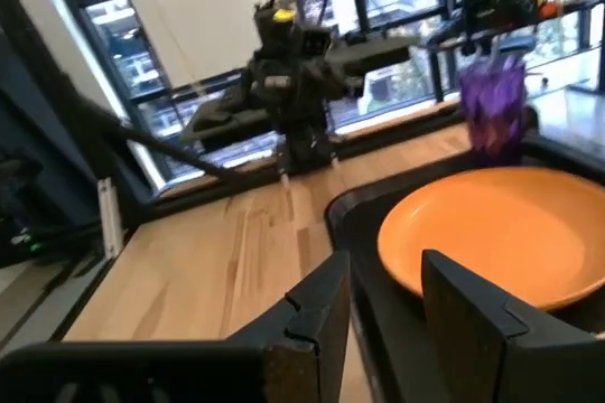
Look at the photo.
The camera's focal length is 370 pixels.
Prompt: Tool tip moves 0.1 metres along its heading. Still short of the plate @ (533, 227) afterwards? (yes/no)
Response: Yes

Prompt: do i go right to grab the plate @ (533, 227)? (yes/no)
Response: Yes

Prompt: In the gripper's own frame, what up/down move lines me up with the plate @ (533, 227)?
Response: Down: 0.116 metres

